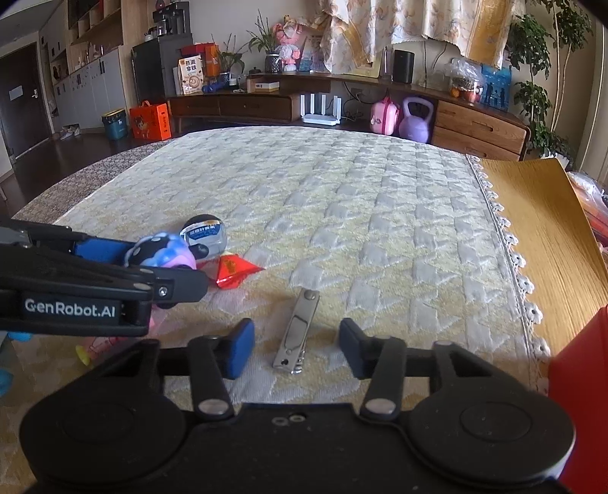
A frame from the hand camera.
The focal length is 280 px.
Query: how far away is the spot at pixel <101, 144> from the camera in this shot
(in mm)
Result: 2125
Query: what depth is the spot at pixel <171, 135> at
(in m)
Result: 2.007
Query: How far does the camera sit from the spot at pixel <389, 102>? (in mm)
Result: 1319
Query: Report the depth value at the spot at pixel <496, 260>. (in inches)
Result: 8.5
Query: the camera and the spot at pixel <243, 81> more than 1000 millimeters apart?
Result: Yes
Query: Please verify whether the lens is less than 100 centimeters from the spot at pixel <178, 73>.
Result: No
